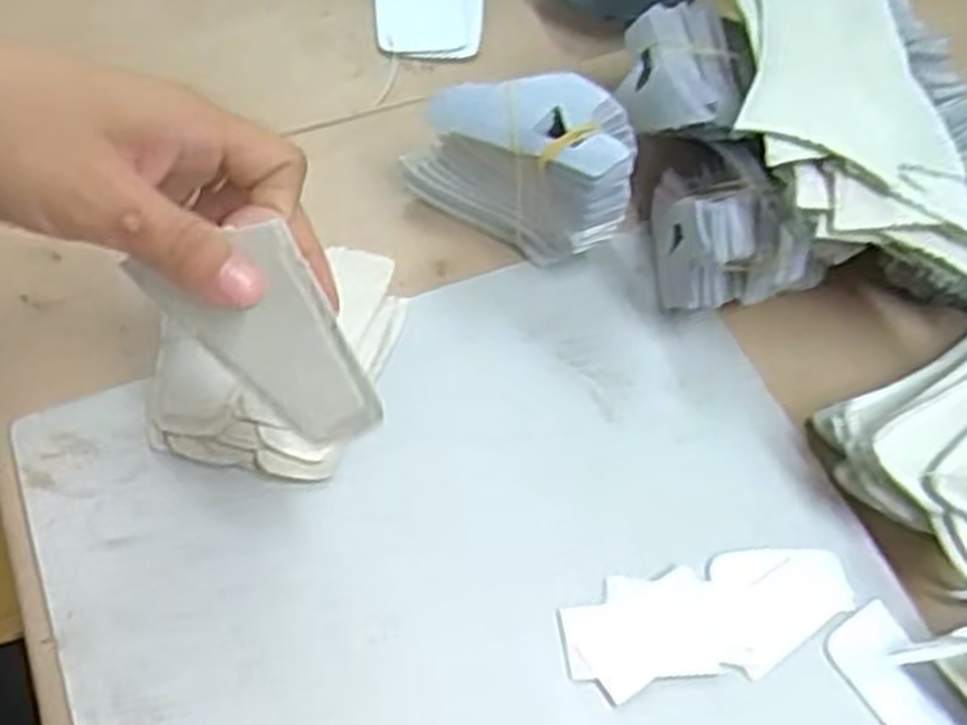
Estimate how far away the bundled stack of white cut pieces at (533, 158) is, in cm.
44.1
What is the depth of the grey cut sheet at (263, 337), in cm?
32.2
